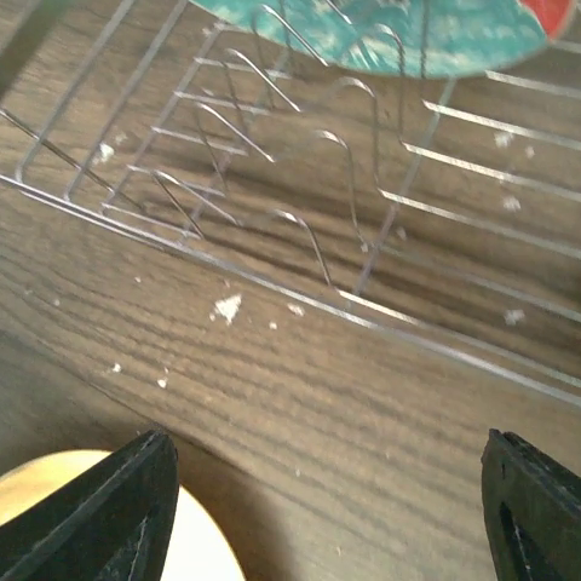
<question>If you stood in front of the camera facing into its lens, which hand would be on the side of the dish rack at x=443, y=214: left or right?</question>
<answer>left</answer>
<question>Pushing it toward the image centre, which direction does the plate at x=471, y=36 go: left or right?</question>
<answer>left</answer>
